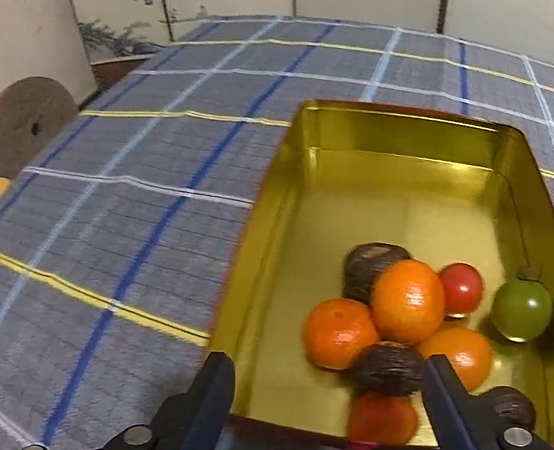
> Which one is deeper in the image, point <366, 239> or point <438, 68>? Format: JSON
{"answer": "point <438, 68>"}
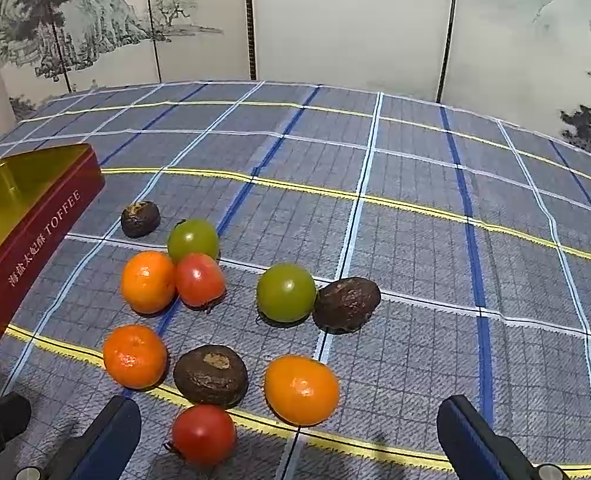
> Which one is deeper in the image, point <97, 300> or point <237, 377>? Format: JSON
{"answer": "point <97, 300>"}
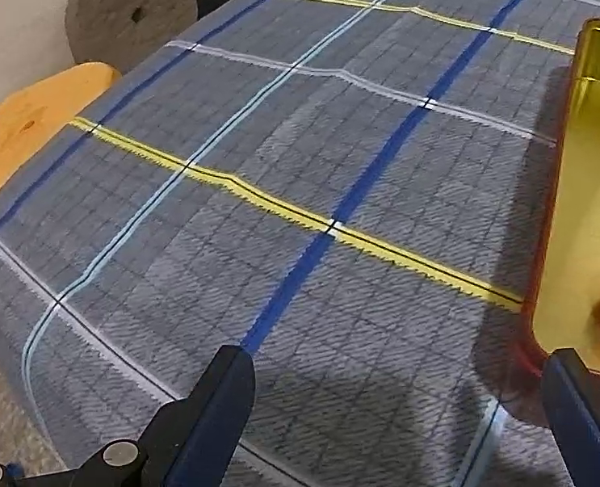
> Which one is deeper in the image, point <24, 199> or point <209, 7>? Format: JSON
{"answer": "point <209, 7>"}
